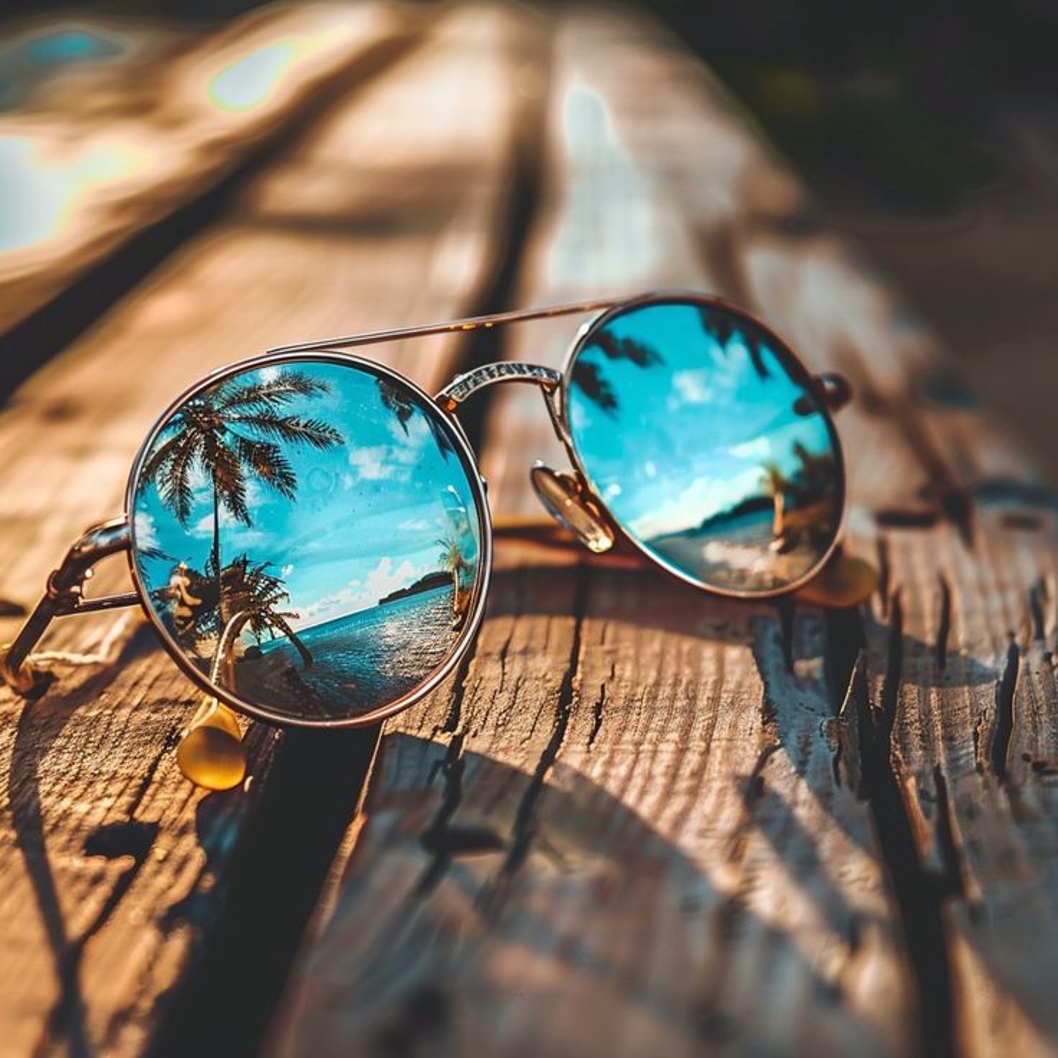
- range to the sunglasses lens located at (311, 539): 25.4 centimetres
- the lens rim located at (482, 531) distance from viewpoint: 26.8 centimetres
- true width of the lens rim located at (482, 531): 5.2 centimetres
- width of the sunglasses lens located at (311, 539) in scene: 5.0 centimetres
